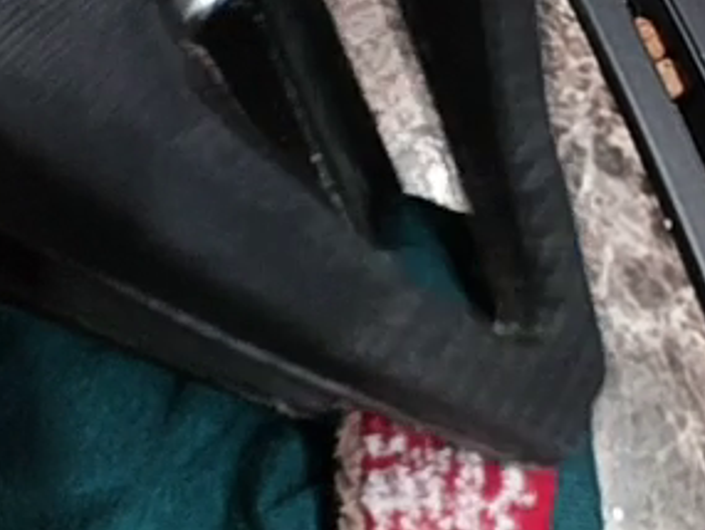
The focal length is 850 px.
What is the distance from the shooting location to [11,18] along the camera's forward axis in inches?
1.61

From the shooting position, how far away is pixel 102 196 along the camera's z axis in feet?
0.160

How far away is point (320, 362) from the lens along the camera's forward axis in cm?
6.8

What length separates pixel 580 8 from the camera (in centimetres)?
14.4

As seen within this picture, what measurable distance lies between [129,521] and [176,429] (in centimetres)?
1.4

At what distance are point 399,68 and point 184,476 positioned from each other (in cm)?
7.3

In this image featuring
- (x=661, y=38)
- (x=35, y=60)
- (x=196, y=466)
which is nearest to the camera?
(x=35, y=60)

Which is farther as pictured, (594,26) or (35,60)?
(594,26)

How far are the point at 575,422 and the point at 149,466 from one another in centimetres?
5.4

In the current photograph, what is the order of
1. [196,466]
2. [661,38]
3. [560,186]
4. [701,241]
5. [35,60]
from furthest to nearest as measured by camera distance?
1. [661,38]
2. [701,241]
3. [196,466]
4. [560,186]
5. [35,60]

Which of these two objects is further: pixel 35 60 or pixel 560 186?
pixel 560 186

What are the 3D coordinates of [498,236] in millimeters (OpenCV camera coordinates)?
(14, -3, 81)

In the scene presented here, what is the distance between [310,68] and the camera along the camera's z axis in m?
0.098

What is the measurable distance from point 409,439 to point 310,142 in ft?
0.119

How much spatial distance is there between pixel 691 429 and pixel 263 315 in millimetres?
82

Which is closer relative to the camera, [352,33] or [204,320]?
[204,320]

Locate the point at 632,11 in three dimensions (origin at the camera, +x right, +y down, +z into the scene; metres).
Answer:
(0.054, -0.050, 0.155)

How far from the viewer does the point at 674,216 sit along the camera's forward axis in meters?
0.130

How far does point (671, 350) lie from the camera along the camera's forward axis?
0.399 feet

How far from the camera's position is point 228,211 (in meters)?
0.056

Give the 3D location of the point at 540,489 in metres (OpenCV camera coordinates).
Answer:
(0.020, 0.025, 0.090)

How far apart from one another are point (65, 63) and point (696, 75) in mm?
127

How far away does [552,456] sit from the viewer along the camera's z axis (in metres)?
0.087
